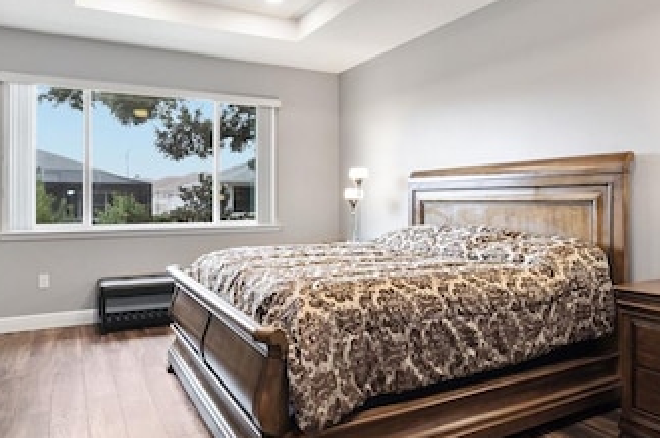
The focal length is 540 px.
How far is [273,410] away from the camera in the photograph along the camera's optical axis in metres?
2.02

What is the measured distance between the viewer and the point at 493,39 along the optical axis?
4.05m

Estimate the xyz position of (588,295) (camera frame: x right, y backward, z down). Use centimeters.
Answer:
(142, -288, 42)

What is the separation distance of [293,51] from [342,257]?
2.73m

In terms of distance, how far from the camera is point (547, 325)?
2684 millimetres

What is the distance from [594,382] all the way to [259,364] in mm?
1871

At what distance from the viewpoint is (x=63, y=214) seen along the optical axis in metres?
5.11

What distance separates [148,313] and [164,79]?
2252 mm

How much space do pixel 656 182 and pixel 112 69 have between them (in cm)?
461

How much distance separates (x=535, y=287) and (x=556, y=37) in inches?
72.0

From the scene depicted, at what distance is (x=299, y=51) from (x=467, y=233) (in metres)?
2.76

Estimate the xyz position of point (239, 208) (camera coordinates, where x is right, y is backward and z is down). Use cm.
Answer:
(-97, -593, -12)

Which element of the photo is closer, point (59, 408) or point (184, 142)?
point (59, 408)

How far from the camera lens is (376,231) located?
5.73 meters

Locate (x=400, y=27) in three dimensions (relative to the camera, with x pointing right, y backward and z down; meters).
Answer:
(0.62, -4.58, -1.66)

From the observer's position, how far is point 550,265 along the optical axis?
9.27ft

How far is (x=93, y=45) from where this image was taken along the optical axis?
16.6ft

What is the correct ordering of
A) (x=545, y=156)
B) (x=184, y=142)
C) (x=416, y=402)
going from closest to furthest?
1. (x=416, y=402)
2. (x=545, y=156)
3. (x=184, y=142)

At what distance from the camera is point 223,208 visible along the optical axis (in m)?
5.84

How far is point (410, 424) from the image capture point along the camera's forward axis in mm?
2294

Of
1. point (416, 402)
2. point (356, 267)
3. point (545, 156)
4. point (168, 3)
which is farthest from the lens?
point (168, 3)

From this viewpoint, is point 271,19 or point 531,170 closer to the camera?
point 531,170
